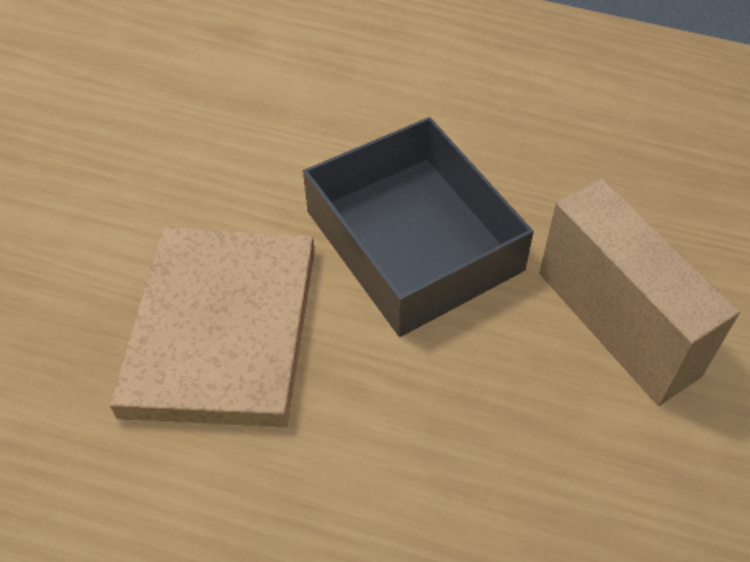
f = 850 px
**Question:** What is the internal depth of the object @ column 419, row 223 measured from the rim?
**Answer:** 4.5 cm

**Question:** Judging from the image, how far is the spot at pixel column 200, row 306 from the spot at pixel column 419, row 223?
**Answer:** 17.8 cm

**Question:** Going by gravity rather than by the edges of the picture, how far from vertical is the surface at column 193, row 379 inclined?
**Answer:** 90°

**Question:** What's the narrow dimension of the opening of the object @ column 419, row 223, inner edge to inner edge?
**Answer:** 10.7 cm

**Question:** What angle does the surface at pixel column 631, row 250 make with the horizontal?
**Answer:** 0°

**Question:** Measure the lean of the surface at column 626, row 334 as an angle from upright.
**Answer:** 0°

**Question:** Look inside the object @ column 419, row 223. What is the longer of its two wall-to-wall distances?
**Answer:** 13.1 cm

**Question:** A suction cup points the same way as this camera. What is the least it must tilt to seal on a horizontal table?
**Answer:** 35°

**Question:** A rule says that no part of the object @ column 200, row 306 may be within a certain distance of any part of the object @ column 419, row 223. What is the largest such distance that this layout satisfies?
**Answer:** 1.4 cm

